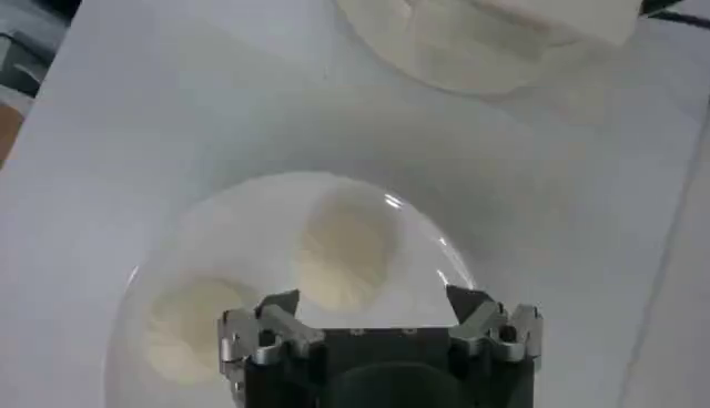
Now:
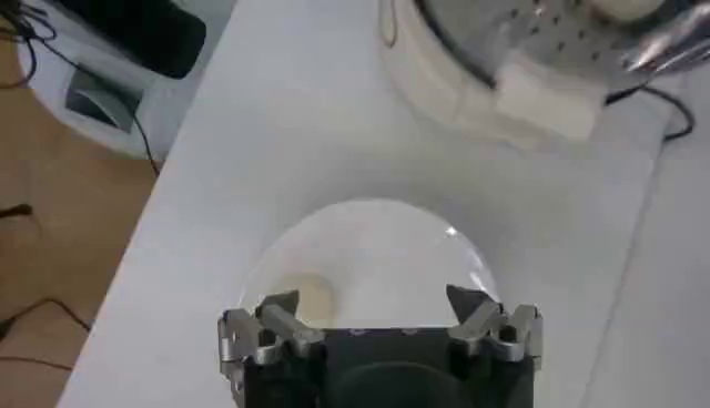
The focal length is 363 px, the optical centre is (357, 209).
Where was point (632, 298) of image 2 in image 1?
[665, 307]
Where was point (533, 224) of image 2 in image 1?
[531, 207]
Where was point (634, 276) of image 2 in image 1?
[667, 277]
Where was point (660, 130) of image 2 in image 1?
[706, 83]
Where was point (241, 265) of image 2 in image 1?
[133, 259]
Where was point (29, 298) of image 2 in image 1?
out of view
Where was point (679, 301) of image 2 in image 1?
out of view
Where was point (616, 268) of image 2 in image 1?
[643, 267]
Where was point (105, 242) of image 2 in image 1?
hidden
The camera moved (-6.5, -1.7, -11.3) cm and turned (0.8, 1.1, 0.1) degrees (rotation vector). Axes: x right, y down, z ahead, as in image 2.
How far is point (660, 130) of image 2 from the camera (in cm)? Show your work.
In image 1: (706, 83)
Lens distortion: small
Without the rotation = (706, 83) rotated by (-0.8, -1.1, -0.1) degrees = (691, 90)
Shift in y = 90 - 130 = -40 px
Pixels from centre = 90 - 209 = -119 px
Depth = (focal length × move down - pixels from centre × move ahead) / shift = (363 × (-1.7) - (-119) × (-11.3)) / (-40) = (-617.1 - 1344.7) / (-40) = -1961.8 / (-40) = 49.0 cm
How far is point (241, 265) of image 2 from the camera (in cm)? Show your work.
In image 1: (133, 259)
Lens distortion: small
Without the rotation = (133, 259) rotated by (-0.8, -1.1, -0.1) degrees = (123, 265)
Shift in x = 123 - 241 = -118 px
Pixels from centre = 123 - 357 = -234 px
Depth = (focal length × move right - pixels from centre × move ahead) / shift = (363 × (-6.5) - (-234) × (-11.3)) / (-118) = (-2359.5 - 2644.2) / (-118) = -5003.7 / (-118) = 42.4 cm
